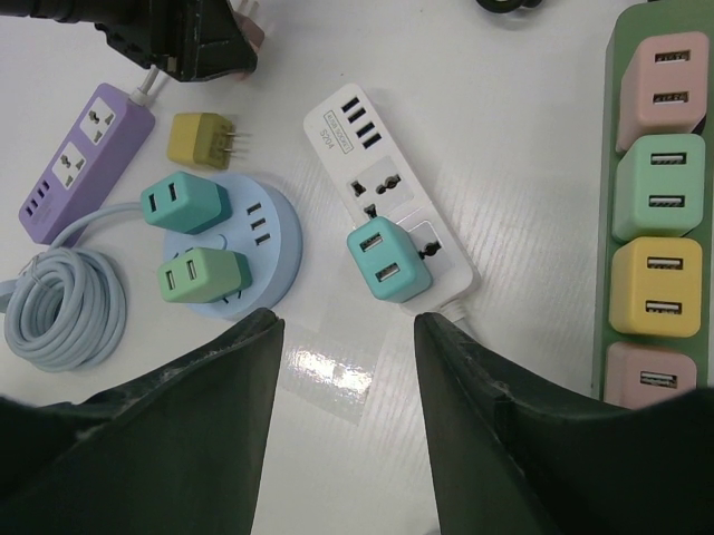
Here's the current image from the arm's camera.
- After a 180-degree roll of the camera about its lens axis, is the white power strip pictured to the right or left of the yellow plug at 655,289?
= right
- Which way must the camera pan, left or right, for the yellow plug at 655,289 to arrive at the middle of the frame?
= right
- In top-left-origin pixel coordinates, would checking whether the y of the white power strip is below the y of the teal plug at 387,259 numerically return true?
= yes
